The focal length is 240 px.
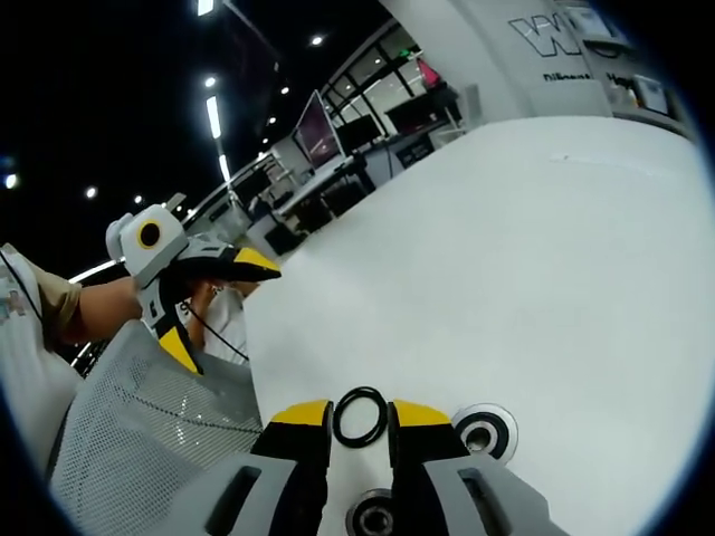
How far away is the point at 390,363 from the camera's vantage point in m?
0.18

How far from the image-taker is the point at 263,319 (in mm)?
372

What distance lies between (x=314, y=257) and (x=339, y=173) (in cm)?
29.9

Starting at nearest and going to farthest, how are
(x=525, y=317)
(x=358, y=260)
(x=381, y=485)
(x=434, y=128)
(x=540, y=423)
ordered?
(x=540, y=423) → (x=381, y=485) → (x=525, y=317) → (x=358, y=260) → (x=434, y=128)

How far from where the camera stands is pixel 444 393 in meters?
0.14

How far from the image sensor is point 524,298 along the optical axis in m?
0.15

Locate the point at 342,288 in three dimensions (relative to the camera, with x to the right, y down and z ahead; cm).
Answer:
(-2.4, 0.8, 31.2)

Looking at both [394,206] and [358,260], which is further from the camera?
[394,206]

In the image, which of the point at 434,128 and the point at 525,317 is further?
the point at 434,128

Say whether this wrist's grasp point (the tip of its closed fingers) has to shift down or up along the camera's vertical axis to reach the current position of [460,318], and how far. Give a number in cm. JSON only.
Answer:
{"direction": "up", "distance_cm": 3.3}

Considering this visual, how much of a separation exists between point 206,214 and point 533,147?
15.820 feet

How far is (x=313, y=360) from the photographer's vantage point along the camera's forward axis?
0.23 m

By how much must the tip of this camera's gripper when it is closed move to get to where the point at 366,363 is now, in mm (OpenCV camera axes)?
(1, 7, 69)

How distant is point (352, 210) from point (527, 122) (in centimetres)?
73.3

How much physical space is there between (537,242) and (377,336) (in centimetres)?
18.5

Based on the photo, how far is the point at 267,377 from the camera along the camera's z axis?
0.813ft

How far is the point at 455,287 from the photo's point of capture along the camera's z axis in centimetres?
20.5

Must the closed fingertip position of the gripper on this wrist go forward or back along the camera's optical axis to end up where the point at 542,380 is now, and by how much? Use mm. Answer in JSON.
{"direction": "back", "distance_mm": 22}

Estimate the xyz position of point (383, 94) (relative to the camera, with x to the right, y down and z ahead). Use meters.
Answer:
(0.349, -2.848, 2.721)

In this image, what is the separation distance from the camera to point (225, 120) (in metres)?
2.39

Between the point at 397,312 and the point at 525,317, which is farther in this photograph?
the point at 397,312

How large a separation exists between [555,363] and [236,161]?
5.04 m

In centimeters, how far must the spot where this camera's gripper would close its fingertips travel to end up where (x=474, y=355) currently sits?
7.9

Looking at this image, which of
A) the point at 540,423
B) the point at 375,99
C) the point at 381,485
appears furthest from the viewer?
the point at 375,99

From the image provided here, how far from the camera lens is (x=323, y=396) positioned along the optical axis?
0.619 ft

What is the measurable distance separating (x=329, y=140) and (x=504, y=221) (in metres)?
0.56

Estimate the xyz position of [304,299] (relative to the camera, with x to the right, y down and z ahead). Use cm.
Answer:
(-8.3, 2.5, 34.4)
